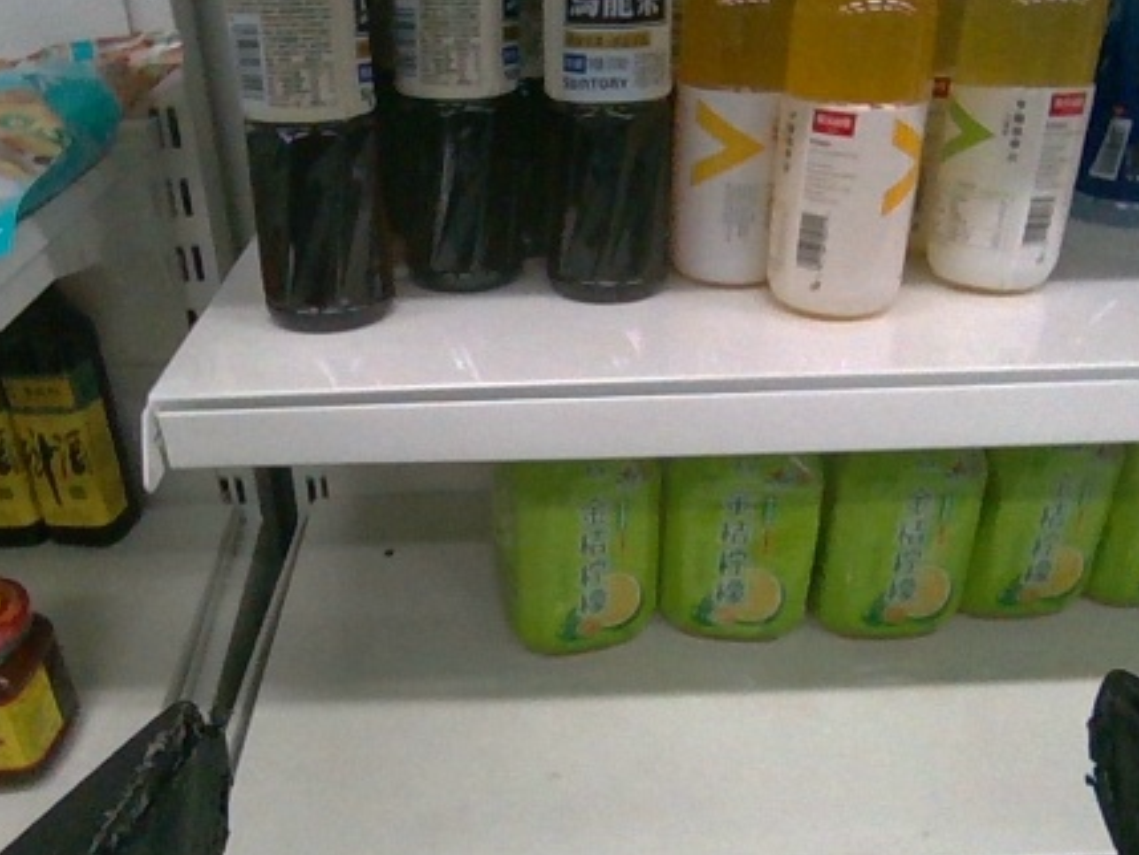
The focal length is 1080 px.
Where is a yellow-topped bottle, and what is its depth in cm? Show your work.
Pixel: (858, 75)
Opposite edges: (786, 93), (926, 110)
Size in the image = √((926 - 786)² + (110 - 93)²) = 141 px
Actual size ≈ 6.2 cm
Depth = focal length · actual size / size in the image = 1080 · 6.2 / 141 = 47.5 cm
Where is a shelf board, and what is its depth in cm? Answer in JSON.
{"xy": [739, 383], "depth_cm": 47.7}
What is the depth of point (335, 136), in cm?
48.4
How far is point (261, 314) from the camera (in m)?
0.551
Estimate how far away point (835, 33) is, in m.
0.468
